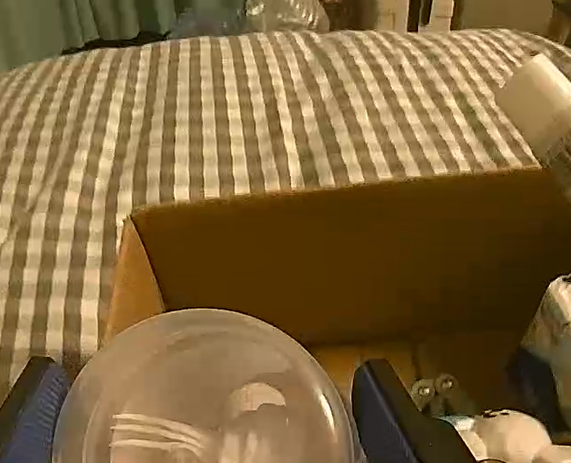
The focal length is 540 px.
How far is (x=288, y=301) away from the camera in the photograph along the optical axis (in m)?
0.243

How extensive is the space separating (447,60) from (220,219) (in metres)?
0.316

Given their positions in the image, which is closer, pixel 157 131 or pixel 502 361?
pixel 502 361

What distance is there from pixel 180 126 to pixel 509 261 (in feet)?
0.801

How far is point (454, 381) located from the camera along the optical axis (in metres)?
0.250

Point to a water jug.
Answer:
(282, 7)

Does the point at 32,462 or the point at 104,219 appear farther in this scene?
the point at 104,219

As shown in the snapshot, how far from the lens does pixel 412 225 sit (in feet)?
0.704

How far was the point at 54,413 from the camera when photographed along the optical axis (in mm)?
99

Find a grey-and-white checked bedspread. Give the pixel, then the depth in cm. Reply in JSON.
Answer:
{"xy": [54, 174], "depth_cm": 34.5}

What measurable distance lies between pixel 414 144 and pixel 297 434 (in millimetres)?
286

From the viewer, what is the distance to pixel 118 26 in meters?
1.994

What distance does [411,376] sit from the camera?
10.22 inches

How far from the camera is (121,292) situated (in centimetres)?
18.0

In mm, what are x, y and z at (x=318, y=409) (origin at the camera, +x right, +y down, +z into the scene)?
(7, 36, 104)

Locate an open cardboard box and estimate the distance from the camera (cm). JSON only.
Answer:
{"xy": [317, 244], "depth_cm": 21.8}

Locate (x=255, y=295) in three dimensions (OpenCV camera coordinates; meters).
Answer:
(-0.013, 0.028, 0.237)

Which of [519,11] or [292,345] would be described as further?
[519,11]

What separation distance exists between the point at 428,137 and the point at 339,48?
0.142m

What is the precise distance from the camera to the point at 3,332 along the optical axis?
266mm
